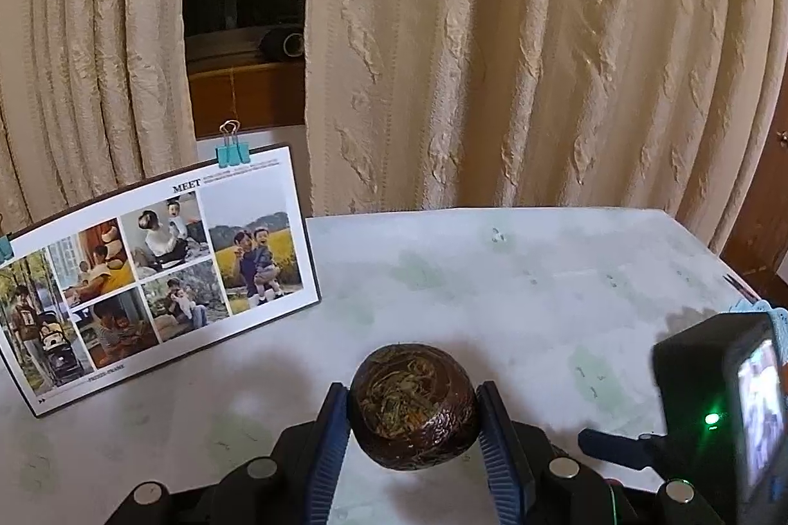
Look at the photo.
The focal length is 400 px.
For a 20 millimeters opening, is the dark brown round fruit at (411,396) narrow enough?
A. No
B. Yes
A
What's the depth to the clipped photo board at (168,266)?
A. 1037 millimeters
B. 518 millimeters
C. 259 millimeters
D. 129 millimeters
C
